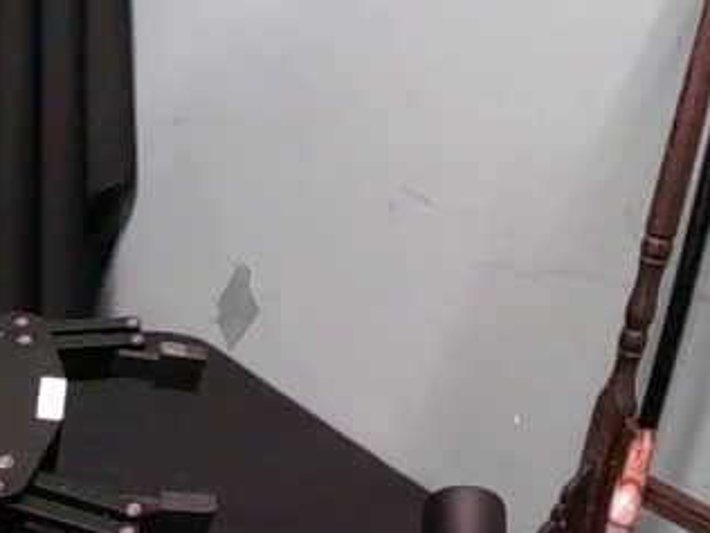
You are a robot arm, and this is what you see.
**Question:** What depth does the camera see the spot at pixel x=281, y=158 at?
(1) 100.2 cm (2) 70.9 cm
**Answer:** 2

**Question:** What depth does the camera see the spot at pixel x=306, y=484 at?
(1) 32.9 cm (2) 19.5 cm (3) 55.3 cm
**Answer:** 3

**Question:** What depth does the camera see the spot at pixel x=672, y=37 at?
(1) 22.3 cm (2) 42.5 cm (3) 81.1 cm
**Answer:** 2

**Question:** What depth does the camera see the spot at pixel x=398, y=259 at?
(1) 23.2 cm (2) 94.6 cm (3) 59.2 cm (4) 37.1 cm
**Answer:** 3

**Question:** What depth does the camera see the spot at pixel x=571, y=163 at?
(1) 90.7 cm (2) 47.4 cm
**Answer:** 2

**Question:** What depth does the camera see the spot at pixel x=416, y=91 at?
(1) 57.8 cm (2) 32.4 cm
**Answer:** 1

